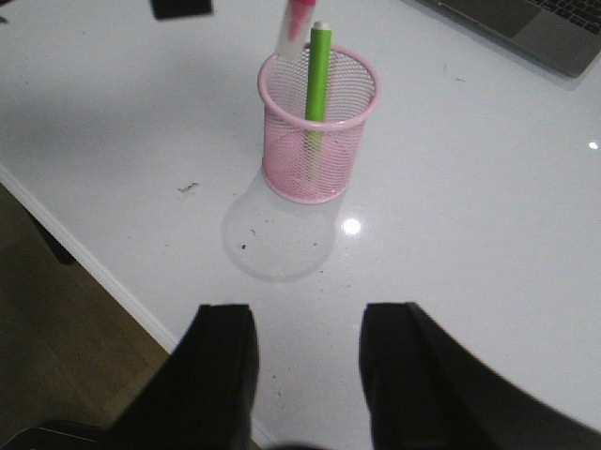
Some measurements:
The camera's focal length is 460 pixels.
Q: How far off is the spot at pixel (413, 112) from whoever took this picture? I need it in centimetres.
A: Roughly 46.7 centimetres
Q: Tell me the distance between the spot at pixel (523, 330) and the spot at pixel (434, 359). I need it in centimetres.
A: Roughly 30.2 centimetres
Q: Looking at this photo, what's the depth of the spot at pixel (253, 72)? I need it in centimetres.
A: Roughly 48.1 centimetres
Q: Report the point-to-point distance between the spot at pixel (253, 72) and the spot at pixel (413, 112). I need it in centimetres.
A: Roughly 17.0 centimetres
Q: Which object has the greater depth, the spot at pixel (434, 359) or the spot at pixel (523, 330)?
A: The spot at pixel (523, 330)
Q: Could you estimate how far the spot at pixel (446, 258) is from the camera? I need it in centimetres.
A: Roughly 37.6 centimetres
